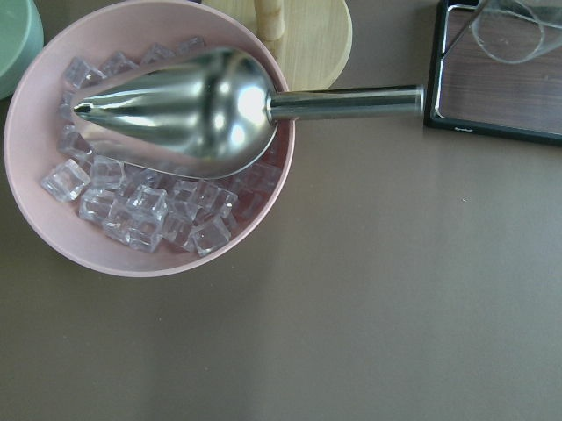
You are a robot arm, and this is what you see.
I'd like the distance from the camera to pixel (x=135, y=145).
28.1 cm.
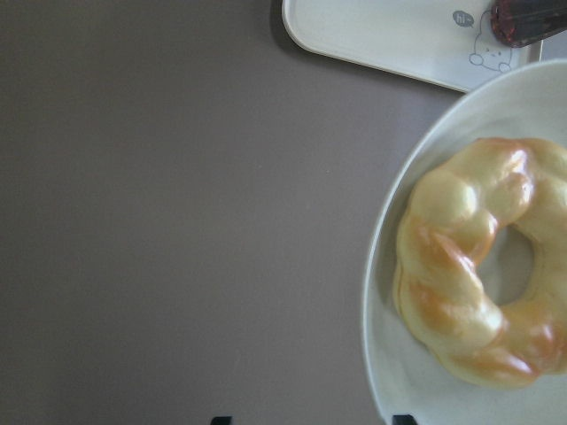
I'd like the distance from the camera to pixel (x=300, y=388).
39.8 cm.
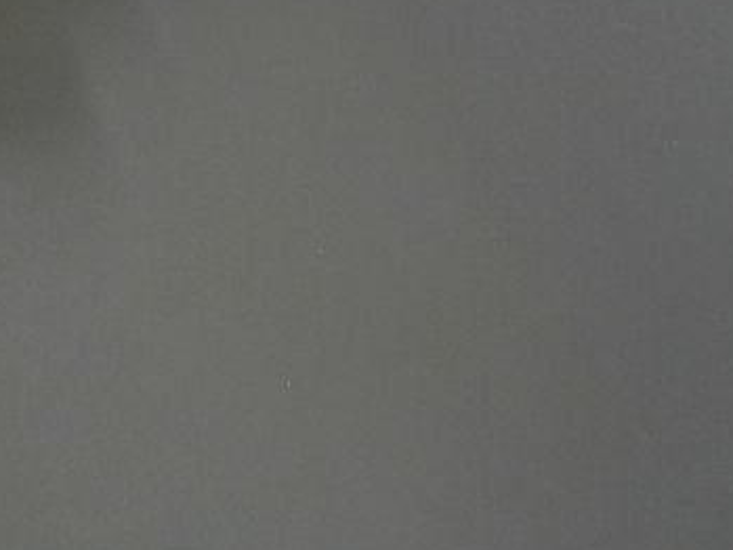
I'd like the distance from the camera to pixel (x=129, y=362).
48.6 cm.
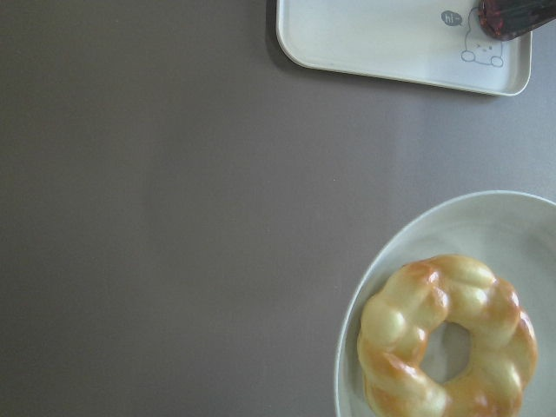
I'd like the distance from the camera to pixel (x=197, y=308).
36.2 cm.
